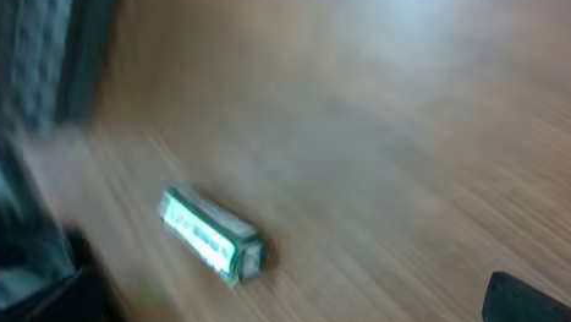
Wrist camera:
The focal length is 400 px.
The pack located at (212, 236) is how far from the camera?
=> 289 mm
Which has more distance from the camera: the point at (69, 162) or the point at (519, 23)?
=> the point at (69, 162)
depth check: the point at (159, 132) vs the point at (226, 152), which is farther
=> the point at (159, 132)
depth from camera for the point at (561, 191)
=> 165 mm
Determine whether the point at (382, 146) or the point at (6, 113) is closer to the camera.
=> the point at (382, 146)
